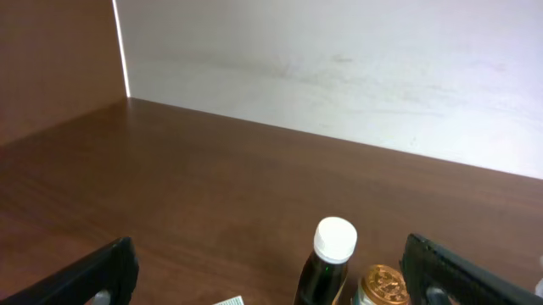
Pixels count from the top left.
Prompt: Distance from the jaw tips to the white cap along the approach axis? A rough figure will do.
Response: 8 cm

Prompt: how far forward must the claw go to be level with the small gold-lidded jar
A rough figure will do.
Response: 9 cm

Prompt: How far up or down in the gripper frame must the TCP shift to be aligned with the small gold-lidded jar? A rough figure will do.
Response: Down 13 cm

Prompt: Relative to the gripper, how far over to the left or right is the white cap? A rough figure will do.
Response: Right 5 cm

